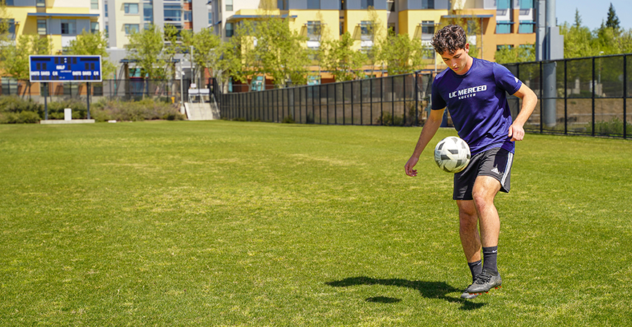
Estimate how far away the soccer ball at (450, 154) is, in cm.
492.2
